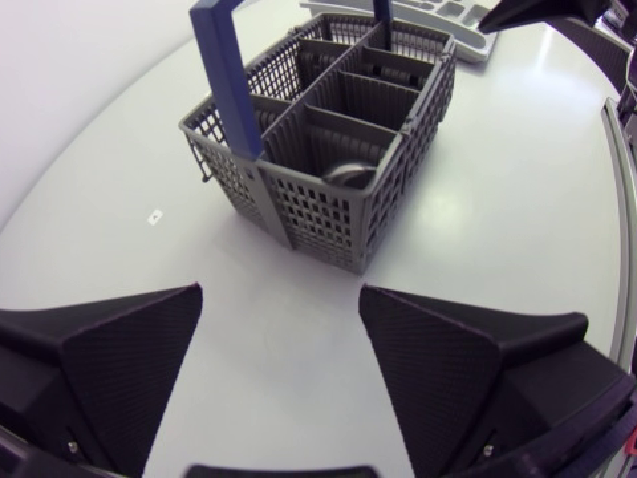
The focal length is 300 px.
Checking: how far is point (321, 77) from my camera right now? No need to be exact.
20 cm
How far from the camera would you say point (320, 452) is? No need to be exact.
18 cm
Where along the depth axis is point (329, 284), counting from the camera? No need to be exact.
25 cm
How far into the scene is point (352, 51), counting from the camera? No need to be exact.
22 cm
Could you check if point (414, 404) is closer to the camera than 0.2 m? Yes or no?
yes
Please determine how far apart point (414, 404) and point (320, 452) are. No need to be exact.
15 cm
